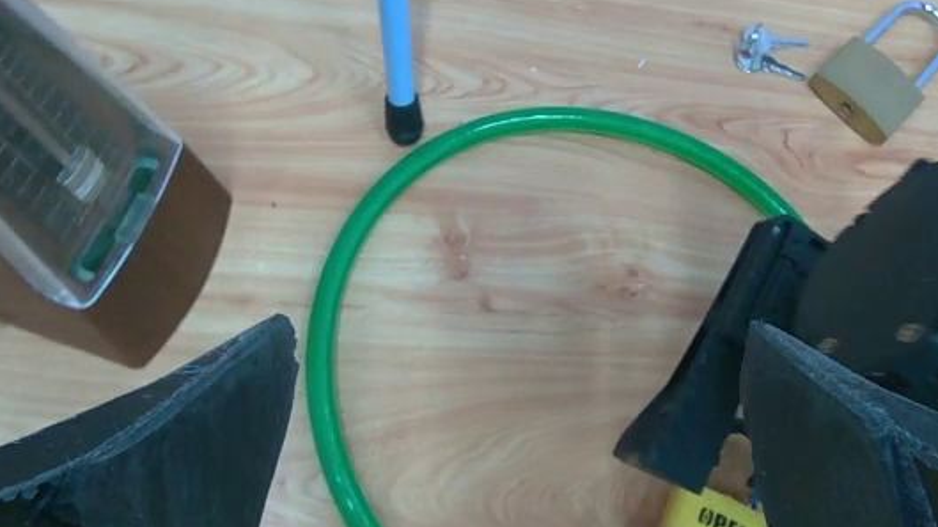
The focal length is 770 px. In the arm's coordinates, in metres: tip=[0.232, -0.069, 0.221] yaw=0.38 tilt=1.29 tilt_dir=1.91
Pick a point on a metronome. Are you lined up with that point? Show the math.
Metronome: pixel (22, 185)
Spot straight below the gripper: (439, 471)
Gap right in the picture ≈ -0.144 m
Gap up in the picture ≈ 0.068 m
Picture right, in the arm's axes = (cos(yaw), sin(yaw)) = (cos(0.38), sin(0.38)) = (0.929, 0.371)
Picture up, in the arm's axes = (-sin(yaw), cos(yaw)) = (-0.371, 0.929)
Move = gap right · picture right + gap up · picture up = -0.144 · (0.929, 0.371) + 0.068 · (-0.371, 0.929) = (-0.159, 0.010) m
New position = tip + move = (0.232, -0.069) + (-0.159, 0.010) = (0.073, -0.059) m
Distance to move = √((-0.159)² + 0.010²) = 0.159 m
Lined up (within 0.02 m)? 0.159 ≥ 0.02, so no
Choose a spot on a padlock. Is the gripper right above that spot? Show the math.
Padlock: pixel (862, 84)
Spot straight below the gripper: (439, 471)
Gap right in the picture ≈ 0.233 m
Gap up in the picture ≈ 0.226 m
Picture right, in the arm's axes = (cos(yaw), sin(yaw)) = (cos(0.38), sin(0.38)) = (0.929, 0.371)
Picture up, in the arm's axes = (-sin(yaw), cos(yaw)) = (-0.371, 0.929)
Move = gap right · picture right + gap up · picture up = 0.233 · (0.929, 0.371) + 0.226 · (-0.371, 0.929) = (0.133, 0.296) m
New position = tip + move = (0.232, -0.069) + (0.133, 0.296) = (0.365, 0.227) m
Distance to move = √(0.133² + 0.296²) = 0.325 m
Lined up (within 0.02 m)? 0.325 ≥ 0.02, so no
